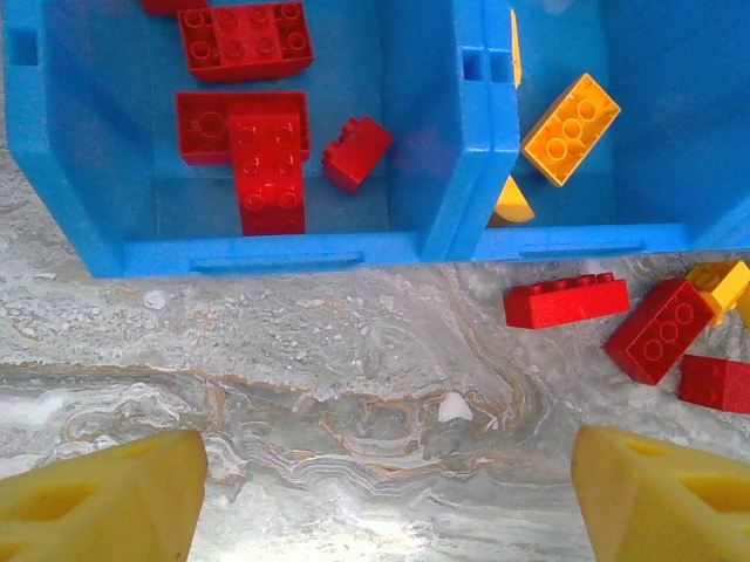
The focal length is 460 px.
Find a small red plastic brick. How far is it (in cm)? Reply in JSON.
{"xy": [673, 315], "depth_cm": 28.5}
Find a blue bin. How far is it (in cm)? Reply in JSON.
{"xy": [95, 67], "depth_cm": 17.3}
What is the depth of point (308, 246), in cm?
20.6
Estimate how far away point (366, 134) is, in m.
0.237
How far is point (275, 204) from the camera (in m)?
0.228
